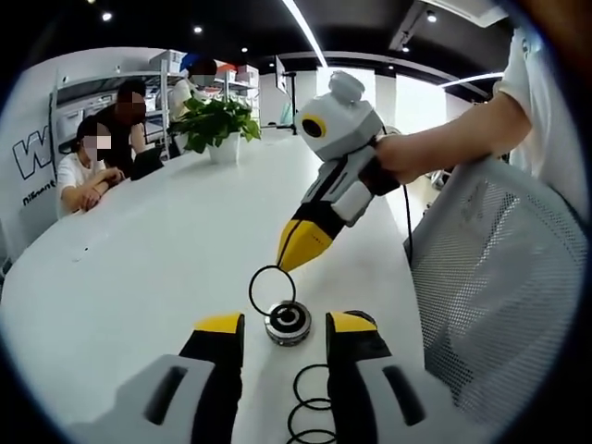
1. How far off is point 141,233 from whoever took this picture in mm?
302 mm.
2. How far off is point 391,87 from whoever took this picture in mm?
3953 mm.
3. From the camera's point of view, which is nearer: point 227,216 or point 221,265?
Point 221,265.
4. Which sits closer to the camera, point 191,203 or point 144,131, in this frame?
Point 191,203.
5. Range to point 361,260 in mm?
247 mm.
